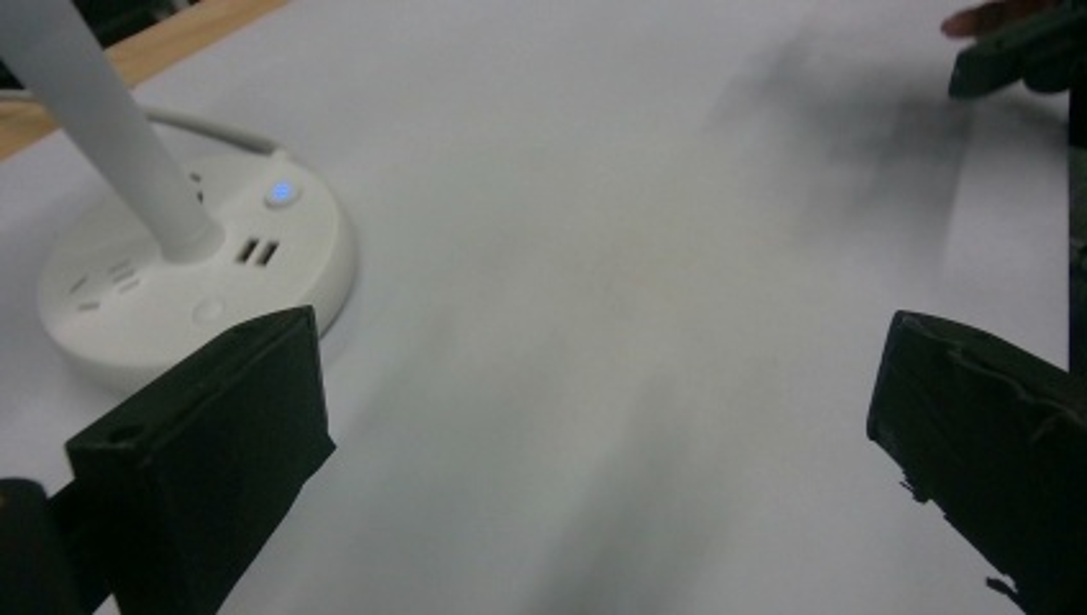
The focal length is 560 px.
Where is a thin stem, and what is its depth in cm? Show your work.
Location: (108, 126)
Edge pixels: (77, 146), (137, 107)
Span in pixels = √((137 - 77)² + (146 - 107)²) = 72 px
True span ≈ 2.1 cm
Depth = focal length × true span / span in pixels = 560 × 2.1 / 72 = 16.3 cm
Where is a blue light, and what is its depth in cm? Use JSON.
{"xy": [280, 193], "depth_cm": 23.8}
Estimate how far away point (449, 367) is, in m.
0.222
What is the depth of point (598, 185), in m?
0.288
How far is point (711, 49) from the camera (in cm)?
37.1
